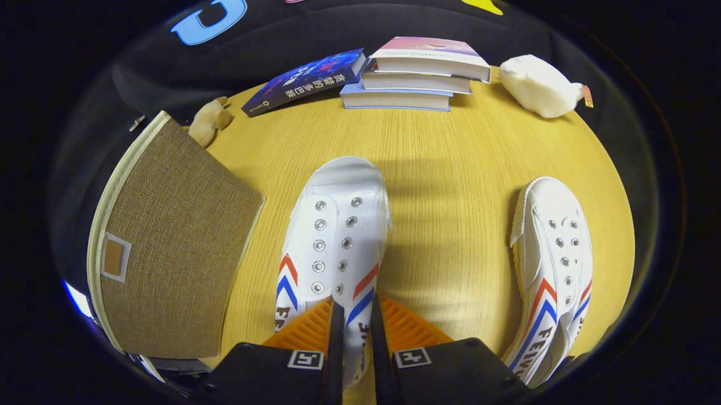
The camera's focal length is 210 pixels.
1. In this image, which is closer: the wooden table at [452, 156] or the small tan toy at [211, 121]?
The wooden table.
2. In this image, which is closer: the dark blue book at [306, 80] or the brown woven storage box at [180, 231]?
The brown woven storage box.
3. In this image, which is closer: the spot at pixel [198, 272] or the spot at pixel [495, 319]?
The spot at pixel [495, 319].
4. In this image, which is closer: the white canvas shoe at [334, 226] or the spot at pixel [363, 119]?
The white canvas shoe at [334, 226].
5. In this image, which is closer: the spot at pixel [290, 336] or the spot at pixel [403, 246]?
The spot at pixel [290, 336].
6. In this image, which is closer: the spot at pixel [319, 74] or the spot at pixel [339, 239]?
The spot at pixel [339, 239].
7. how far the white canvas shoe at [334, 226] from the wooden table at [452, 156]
16.6 cm.
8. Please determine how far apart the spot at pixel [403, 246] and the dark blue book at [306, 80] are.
33.8 cm.
